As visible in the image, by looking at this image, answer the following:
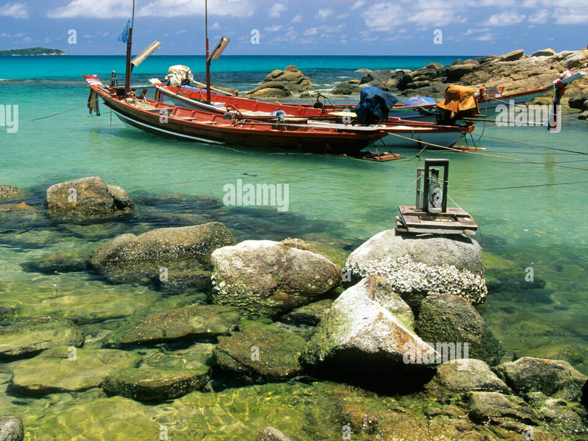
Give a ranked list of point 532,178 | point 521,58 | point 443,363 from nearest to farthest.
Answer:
point 443,363
point 532,178
point 521,58

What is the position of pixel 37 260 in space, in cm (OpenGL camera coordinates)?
(-409, -64, -836)

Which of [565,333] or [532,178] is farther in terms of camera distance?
[532,178]

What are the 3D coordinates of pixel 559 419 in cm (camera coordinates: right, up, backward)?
(226, -171, -480)

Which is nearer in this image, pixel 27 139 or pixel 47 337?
pixel 47 337

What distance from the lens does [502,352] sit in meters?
6.19

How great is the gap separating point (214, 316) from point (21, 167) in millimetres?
12705

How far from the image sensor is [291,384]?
5.30 meters

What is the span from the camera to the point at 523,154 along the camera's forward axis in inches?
806

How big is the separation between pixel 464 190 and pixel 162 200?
310 inches

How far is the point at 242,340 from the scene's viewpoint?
19.1 feet

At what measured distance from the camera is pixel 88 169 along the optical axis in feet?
53.6

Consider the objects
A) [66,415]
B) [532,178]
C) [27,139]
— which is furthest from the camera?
[27,139]

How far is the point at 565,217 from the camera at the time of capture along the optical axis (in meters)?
12.0

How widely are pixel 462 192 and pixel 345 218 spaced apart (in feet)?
14.8

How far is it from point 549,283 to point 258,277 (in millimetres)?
4379

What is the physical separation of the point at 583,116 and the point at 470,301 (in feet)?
83.2

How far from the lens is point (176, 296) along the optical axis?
7315mm

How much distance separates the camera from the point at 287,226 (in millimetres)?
10727

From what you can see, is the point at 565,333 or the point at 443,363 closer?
the point at 443,363

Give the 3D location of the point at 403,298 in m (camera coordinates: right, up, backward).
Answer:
(1.38, -0.99, -6.99)

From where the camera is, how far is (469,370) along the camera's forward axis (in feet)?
17.5

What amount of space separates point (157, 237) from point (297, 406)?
4518 mm
